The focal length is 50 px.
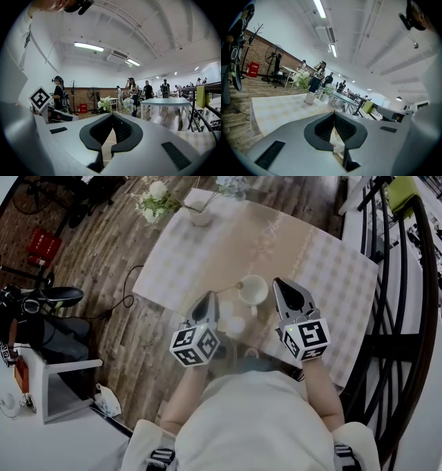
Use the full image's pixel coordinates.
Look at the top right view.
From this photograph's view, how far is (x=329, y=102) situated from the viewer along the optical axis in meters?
2.689

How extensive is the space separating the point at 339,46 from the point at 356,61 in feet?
5.988

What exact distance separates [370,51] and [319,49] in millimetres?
3596

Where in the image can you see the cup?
(337, 142)

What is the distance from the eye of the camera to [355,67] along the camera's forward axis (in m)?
4.127

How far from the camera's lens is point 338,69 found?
180.15 inches

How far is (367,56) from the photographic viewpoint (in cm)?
256.1

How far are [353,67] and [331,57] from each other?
226.4 centimetres

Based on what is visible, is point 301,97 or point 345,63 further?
point 345,63

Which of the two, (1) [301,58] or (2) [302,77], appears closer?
(2) [302,77]

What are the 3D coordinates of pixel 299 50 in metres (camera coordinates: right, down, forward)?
(-1.863, -2.141, 2.297)

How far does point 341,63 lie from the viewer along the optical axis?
4.415 metres

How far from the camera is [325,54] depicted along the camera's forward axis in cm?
441.2

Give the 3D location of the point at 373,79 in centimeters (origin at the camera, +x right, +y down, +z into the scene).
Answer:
(354.6, -70.3, 378.3)

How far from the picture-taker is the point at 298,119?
234 millimetres

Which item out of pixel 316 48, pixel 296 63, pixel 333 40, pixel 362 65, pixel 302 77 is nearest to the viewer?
pixel 302 77

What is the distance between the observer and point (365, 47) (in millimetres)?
2032

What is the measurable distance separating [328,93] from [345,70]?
14.524 feet
